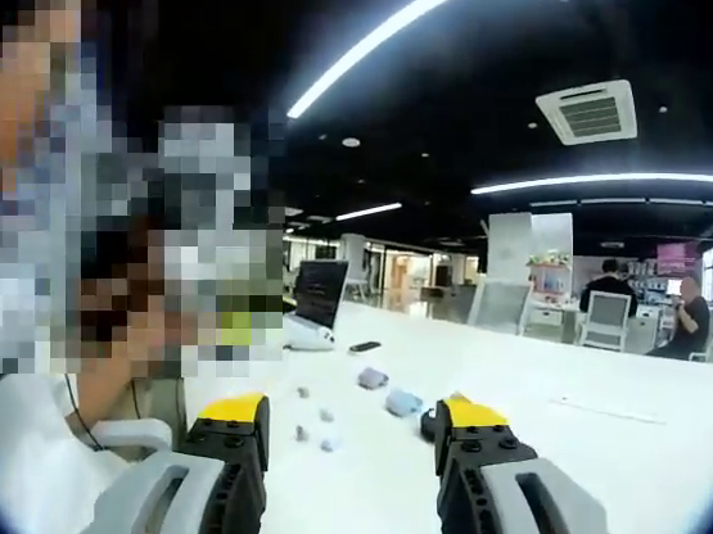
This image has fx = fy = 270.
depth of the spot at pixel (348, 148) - 3.45 m
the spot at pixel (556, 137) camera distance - 2.14 m
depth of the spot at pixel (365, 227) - 5.47 m
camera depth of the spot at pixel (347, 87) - 2.21 m
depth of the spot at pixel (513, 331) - 1.58 m
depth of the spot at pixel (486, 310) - 1.50 m
